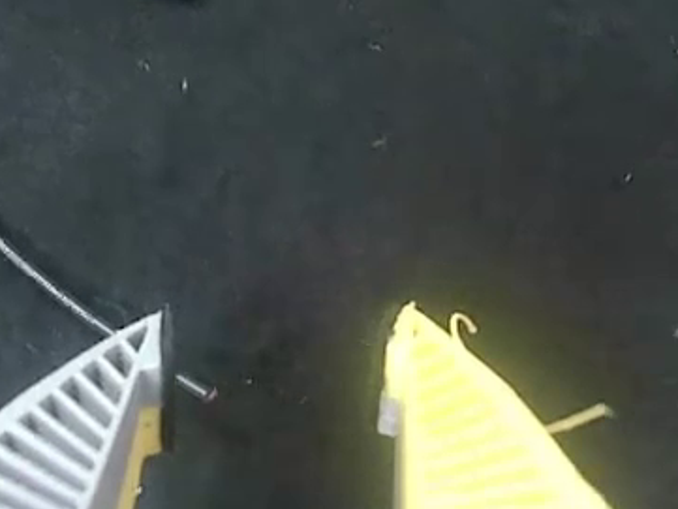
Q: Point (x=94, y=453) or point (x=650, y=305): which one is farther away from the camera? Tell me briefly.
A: Point (x=650, y=305).
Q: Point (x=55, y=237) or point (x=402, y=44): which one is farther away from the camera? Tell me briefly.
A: Point (x=402, y=44).
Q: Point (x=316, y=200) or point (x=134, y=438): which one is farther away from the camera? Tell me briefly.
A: Point (x=316, y=200).
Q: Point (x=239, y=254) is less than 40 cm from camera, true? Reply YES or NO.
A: YES.
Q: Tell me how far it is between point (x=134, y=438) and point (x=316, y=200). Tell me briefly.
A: It comes to 8.1 cm.
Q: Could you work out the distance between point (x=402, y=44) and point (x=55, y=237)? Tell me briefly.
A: My estimate is 8.8 cm.
